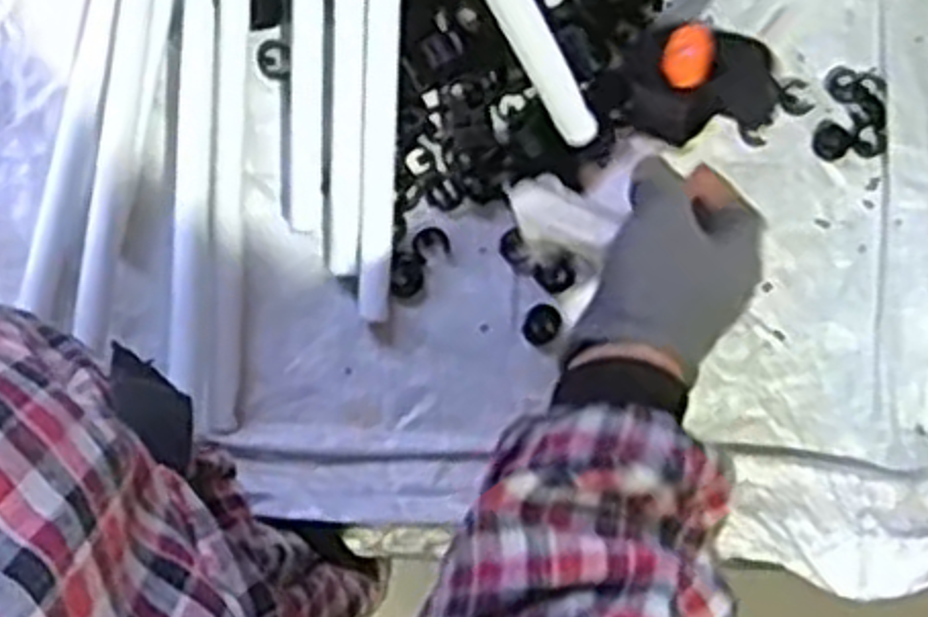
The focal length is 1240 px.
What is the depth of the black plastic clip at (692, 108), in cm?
58.6
